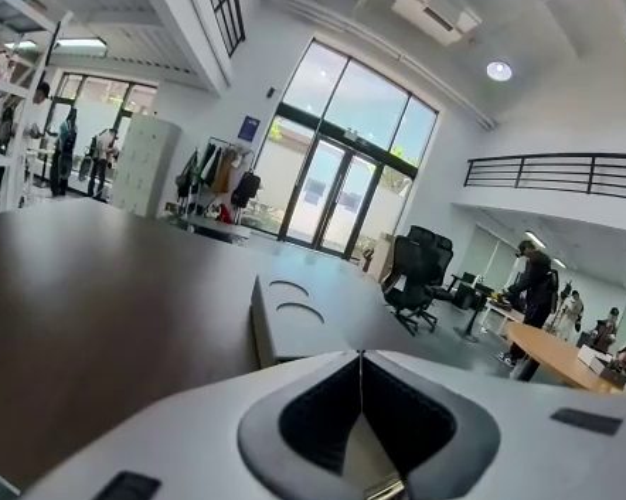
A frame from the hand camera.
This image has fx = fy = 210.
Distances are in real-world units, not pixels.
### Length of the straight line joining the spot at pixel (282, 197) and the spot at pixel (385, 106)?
3.3 metres

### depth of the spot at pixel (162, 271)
0.5 metres

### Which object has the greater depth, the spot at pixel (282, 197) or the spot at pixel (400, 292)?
the spot at pixel (282, 197)

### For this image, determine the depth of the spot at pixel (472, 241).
5.3 metres

